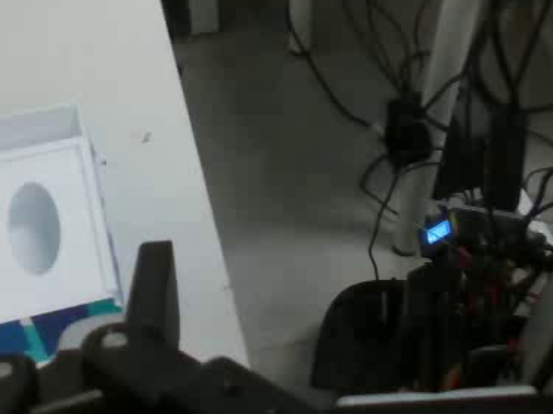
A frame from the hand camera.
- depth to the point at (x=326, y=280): 161 cm
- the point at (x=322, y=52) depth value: 194 cm
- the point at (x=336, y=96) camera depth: 187 cm
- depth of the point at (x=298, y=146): 179 cm
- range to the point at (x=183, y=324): 74 cm
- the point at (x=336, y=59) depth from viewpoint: 193 cm
